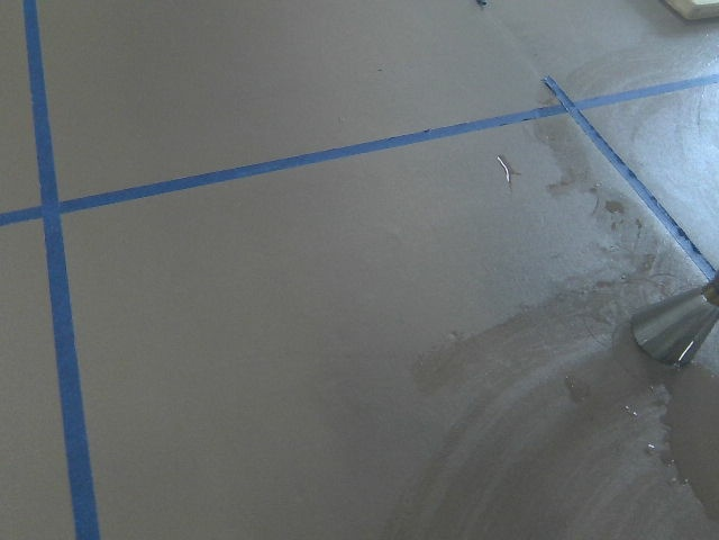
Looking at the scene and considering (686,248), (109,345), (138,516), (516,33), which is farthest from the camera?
(516,33)

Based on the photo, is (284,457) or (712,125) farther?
(712,125)

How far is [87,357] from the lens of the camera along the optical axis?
0.279 meters

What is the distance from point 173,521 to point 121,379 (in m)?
0.078

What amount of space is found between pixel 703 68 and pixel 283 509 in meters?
0.539

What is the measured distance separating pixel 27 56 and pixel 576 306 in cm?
44.1

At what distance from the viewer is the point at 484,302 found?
326 mm

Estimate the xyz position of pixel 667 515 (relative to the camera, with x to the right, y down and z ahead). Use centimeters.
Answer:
(15.9, 12.5, 26.8)

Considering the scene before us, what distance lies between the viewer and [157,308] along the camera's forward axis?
299 mm

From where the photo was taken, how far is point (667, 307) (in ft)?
1.007

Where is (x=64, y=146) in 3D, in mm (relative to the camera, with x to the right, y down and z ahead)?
(-201, -86, 355)

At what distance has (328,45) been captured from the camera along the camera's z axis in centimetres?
45.0

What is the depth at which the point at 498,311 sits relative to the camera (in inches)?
12.74

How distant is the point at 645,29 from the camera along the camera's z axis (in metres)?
0.523

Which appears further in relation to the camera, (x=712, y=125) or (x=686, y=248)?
(x=712, y=125)

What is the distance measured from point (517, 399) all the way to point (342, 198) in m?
0.171

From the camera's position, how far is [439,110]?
41.9cm

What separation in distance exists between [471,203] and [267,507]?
236 millimetres

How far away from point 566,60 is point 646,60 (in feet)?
0.274

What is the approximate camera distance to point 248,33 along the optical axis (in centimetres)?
44.7

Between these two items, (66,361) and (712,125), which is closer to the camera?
(66,361)

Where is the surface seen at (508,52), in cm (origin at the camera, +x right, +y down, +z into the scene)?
(13.5, -20.0, 47.5)

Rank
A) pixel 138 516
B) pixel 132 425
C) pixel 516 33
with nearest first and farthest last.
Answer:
pixel 138 516
pixel 132 425
pixel 516 33
